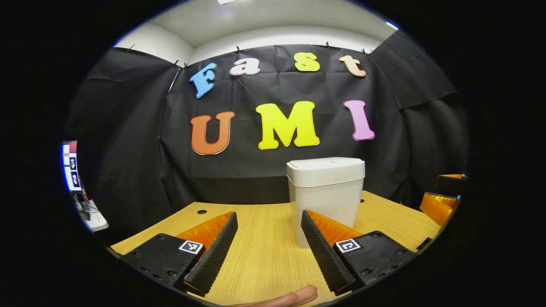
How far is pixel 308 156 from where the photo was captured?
69.1cm

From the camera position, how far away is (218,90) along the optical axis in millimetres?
754

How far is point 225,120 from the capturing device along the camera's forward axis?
0.729 metres

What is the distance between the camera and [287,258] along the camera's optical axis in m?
0.239

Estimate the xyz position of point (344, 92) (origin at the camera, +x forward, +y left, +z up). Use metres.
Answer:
(0.711, -0.461, 0.447)

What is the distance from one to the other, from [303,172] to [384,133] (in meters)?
0.777

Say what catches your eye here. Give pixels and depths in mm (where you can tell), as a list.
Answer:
- bin [327, 196]: 254 mm
- black cloth wall [128, 140]
- wooden desk [264, 255]: 255 mm

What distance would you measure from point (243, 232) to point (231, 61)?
1190mm

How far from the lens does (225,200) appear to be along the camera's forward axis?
663 millimetres

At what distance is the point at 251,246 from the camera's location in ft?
0.970

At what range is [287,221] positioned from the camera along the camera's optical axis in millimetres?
456

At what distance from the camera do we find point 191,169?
2.215 feet

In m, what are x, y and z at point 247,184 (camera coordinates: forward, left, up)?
(0.670, 0.128, -0.176)

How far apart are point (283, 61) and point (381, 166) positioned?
1.031 metres

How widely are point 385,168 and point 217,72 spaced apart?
4.418 ft
